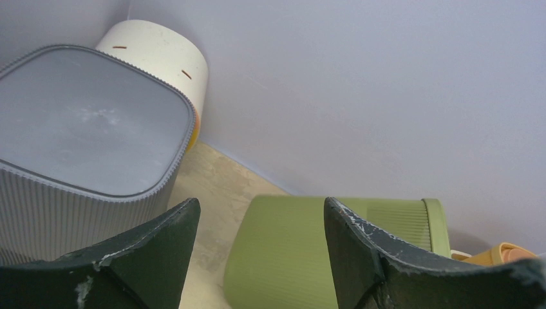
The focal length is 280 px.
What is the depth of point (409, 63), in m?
0.519
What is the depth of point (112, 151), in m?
0.297
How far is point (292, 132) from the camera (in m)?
0.682
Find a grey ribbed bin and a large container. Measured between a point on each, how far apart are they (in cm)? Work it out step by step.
Grey ribbed bin: pixel (97, 121), depth: about 30.7 cm
Large container: pixel (139, 41), depth: about 48.9 cm
Difference across the image: about 17.2 cm
Depth difference = 48.9 - 30.7 = 18.2 cm
Distance = sqrt(difference across the image^2 + depth difference^2) = sqrt(17.2^2 + 18.2^2) = 25.0 cm
